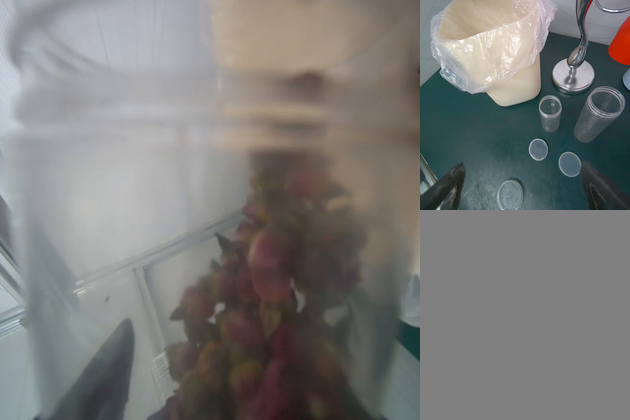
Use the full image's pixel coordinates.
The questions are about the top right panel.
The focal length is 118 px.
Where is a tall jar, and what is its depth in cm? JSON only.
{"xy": [598, 115], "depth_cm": 21.2}
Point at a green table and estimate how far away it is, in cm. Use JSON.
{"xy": [476, 126], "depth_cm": 42.5}
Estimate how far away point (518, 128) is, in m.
0.393
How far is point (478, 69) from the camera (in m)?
0.231
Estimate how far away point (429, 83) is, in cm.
59.3
